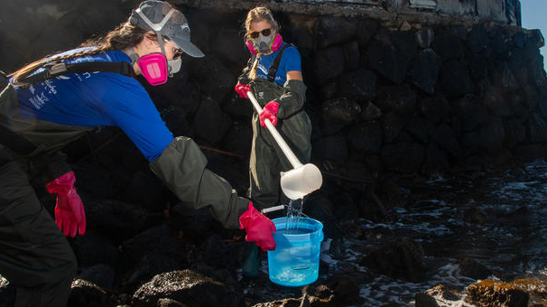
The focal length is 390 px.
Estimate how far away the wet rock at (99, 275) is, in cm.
292.0
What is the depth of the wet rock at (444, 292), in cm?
287.1
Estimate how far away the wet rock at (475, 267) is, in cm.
322.7
